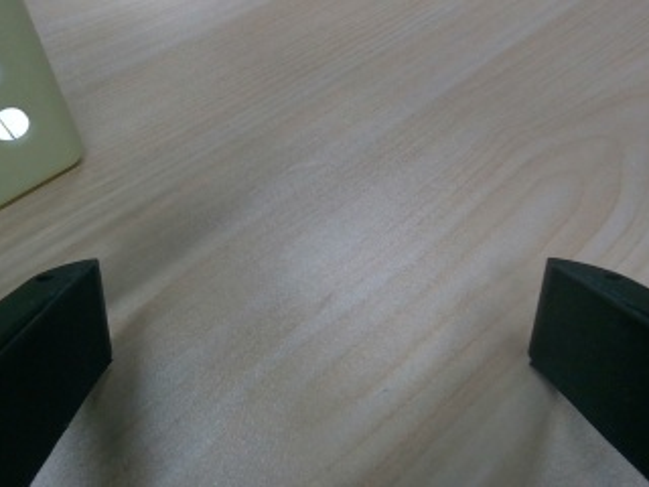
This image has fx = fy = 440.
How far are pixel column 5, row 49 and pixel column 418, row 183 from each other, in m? Looks like 0.104 metres.
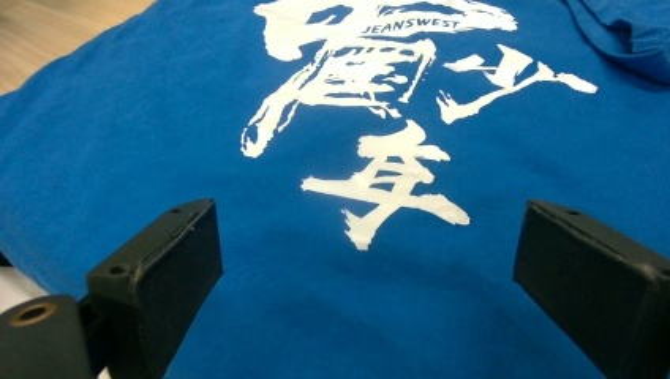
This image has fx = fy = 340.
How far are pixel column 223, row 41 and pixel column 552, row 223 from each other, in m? Looks like 0.197 metres.
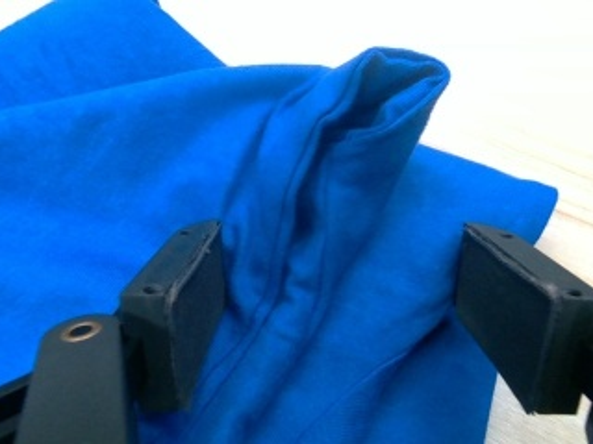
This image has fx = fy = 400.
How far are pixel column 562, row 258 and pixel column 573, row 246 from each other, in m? Looks like 0.007 metres.
